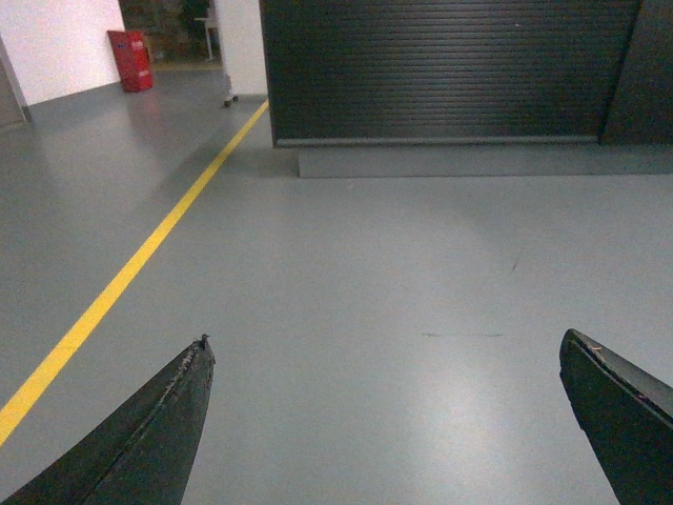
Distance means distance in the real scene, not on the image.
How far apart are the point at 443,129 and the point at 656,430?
6.322 feet

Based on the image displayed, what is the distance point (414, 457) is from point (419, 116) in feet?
4.878

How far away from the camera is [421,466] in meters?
0.707

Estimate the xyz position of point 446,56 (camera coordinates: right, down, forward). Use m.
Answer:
(0.410, -0.840, 1.714)

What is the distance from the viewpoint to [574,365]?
92 millimetres

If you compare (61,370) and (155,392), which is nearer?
(155,392)

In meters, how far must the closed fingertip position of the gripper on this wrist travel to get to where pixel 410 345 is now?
0.851

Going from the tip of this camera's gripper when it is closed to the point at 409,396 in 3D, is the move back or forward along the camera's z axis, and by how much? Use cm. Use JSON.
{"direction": "forward", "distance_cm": 72.2}

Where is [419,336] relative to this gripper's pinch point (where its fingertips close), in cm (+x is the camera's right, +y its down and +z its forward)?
(15.6, 14.3, 84.9)

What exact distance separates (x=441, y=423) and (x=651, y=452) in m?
0.759

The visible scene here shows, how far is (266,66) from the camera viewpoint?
180.1cm

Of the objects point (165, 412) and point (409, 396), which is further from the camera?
point (409, 396)

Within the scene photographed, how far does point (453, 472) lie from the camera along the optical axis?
69.6 centimetres

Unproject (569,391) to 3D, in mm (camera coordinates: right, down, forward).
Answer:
(50, 29, 95)

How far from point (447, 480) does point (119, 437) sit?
0.726 m

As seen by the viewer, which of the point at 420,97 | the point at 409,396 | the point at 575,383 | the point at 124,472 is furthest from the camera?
the point at 420,97

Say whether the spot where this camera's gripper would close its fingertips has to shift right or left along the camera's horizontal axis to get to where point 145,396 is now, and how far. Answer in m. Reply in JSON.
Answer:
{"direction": "left", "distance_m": 0.046}

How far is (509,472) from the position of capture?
69.1 centimetres

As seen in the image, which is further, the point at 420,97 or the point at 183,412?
the point at 420,97

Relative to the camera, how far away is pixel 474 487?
672 mm

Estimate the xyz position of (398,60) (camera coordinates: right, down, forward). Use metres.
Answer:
(0.214, -0.827, 1.725)

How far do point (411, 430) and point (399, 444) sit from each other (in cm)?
3.6

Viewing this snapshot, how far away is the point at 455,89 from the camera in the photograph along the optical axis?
5.826 ft

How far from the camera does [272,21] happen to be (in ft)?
5.552

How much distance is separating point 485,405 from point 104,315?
91.0cm

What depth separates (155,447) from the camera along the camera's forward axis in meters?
0.075

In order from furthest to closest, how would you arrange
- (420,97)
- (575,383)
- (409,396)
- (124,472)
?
(420,97)
(409,396)
(575,383)
(124,472)
